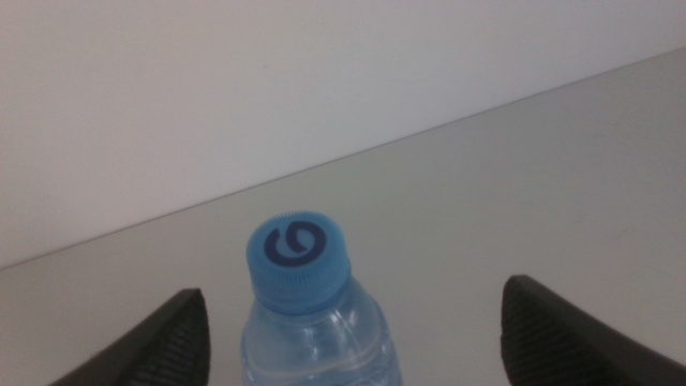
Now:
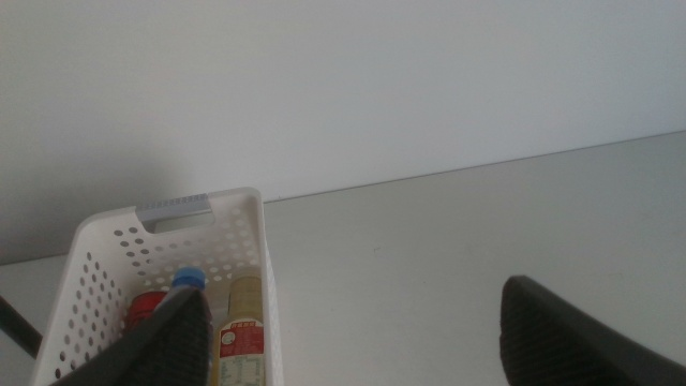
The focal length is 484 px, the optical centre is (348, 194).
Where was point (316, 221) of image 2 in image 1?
[2, 304]
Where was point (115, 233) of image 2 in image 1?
out of view
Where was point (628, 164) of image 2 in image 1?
[495, 141]
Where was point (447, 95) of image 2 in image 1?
[200, 52]
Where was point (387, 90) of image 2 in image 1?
[79, 43]
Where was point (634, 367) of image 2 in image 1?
on the gripper
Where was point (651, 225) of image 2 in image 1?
[544, 217]
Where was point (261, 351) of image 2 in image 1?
out of view
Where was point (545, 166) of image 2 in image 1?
[385, 160]
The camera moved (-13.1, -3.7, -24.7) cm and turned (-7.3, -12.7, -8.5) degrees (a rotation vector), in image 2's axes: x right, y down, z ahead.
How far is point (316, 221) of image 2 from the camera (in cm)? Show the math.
Same point in image 1: (2, 304)
Lens distortion: small
Corrected for the turn = (2, 304) rotated by (7.3, 12.7, 8.5) degrees = (141, 194)
Shift in x = 141 - 316 = -175 px
Pixels from centre = 141 - 348 = -207 px
Depth = (focal length * move right - pixels from centre * move ahead) / shift = (484 * (-13.1) - (-207) * (-24.7)) / (-175) = (-6340.4 - 5112.9) / (-175) = -11453.3 / (-175) = 65.4 cm
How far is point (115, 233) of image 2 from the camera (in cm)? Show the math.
Same point in image 1: out of view, so can't triangulate
Depth: about 50.6 cm
